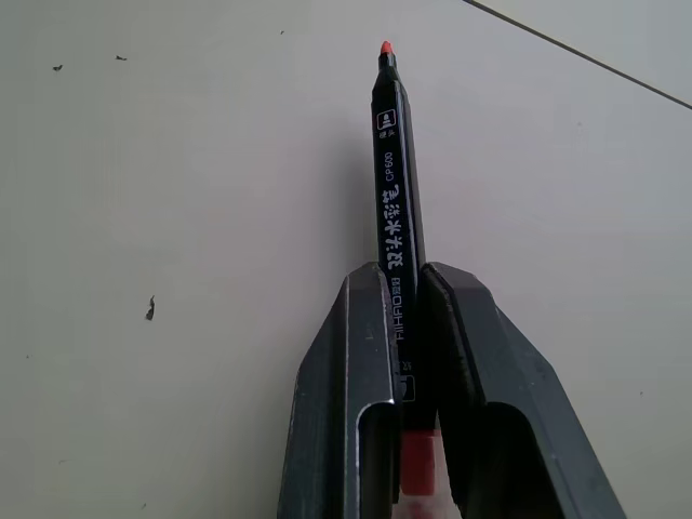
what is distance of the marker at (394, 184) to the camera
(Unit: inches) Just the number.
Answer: 4.0
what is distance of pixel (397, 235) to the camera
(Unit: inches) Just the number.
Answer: 3.8
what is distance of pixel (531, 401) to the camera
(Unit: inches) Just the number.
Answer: 2.3
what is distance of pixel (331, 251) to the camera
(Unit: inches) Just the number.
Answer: 4.6
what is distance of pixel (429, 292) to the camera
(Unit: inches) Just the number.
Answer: 3.4
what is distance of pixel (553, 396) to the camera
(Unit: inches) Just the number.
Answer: 2.4
